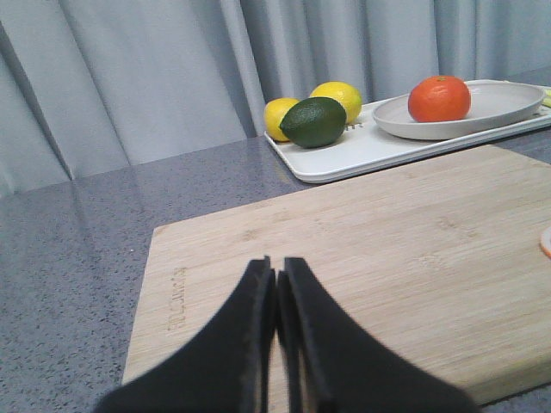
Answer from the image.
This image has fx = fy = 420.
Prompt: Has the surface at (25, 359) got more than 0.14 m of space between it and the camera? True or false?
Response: true

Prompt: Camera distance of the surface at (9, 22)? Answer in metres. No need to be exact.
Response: 0.55

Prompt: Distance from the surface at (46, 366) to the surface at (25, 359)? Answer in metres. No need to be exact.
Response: 0.02

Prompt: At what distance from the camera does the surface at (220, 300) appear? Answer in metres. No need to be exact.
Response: 0.25

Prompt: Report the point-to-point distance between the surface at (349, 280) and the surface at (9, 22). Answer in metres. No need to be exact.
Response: 0.57

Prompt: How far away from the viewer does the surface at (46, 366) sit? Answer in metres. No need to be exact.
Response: 0.25

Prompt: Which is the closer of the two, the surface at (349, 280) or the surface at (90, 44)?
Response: surface at (349, 280)

